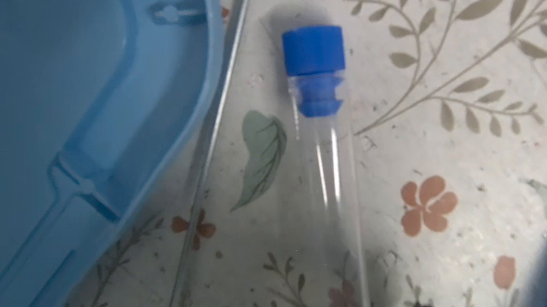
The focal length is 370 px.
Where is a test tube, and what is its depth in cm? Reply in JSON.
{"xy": [313, 45], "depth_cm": 9.1}
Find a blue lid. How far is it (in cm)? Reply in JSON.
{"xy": [8, 80], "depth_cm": 10.0}
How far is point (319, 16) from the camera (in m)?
0.099
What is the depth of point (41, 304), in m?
0.106
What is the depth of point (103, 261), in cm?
11.1
